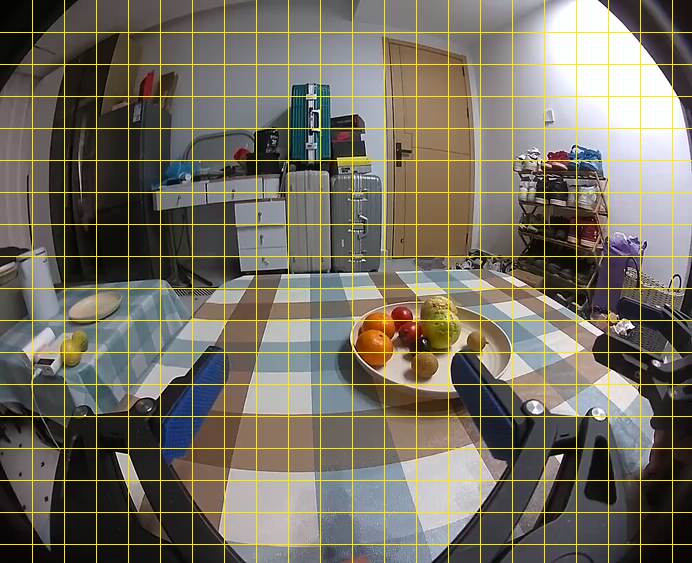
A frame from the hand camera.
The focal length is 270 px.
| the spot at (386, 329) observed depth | 1.0 feet |
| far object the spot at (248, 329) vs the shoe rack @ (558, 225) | the shoe rack @ (558, 225) |
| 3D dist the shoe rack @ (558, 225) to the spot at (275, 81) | 8.1 feet |
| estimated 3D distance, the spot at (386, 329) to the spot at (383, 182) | 7.1 feet |
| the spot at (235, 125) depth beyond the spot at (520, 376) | 5.4 feet |
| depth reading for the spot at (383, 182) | 7.5 feet |
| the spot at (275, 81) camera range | 6.0 feet |
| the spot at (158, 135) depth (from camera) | 5.1 feet |
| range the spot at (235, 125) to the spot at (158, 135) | 2.2 feet |
